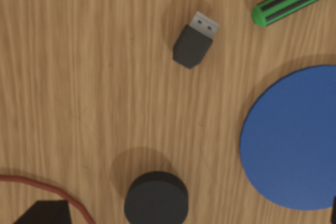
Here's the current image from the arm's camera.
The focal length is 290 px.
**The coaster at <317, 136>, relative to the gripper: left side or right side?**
right

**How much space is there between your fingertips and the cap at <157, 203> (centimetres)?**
11.4 cm

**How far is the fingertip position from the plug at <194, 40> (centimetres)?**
9.7 cm

